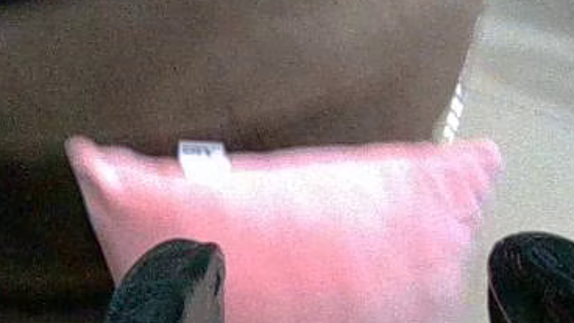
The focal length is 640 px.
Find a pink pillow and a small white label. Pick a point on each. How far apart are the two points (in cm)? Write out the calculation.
Pink pillow: at (347, 242), depth ≈ 40.8 cm
Small white label: at (205, 161), depth ≈ 41.5 cm
Gap in the image plane ≈ 10.6 cm
Depth gap = 41.5 - 40.8 = 0.7 cm
Straight-line distance = √(gap in the image plane² + depth gap²) = √(10.6² + 0.7²) = 10.6 cm
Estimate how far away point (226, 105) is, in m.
0.46
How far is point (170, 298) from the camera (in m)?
0.07
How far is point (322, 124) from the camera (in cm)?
51.9
